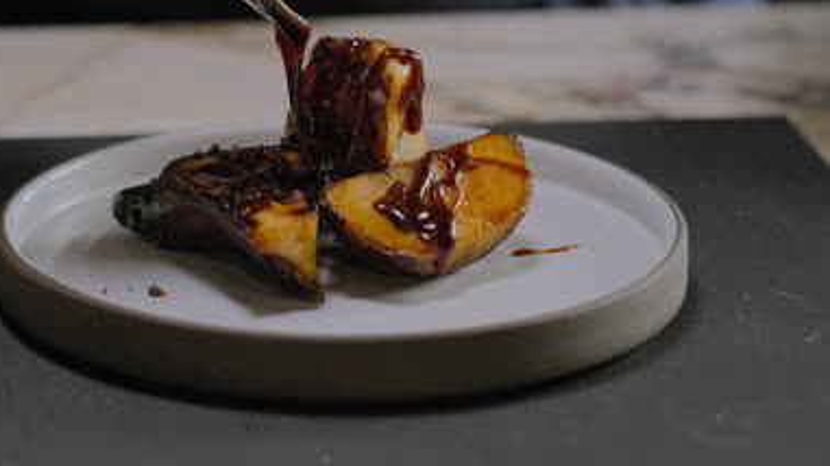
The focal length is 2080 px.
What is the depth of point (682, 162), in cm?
84.3
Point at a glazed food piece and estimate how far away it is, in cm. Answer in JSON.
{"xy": [234, 210], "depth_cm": 66.6}
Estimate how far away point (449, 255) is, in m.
0.657
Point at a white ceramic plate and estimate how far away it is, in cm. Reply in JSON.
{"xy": [360, 308], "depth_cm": 65.1}
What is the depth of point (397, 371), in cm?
60.6
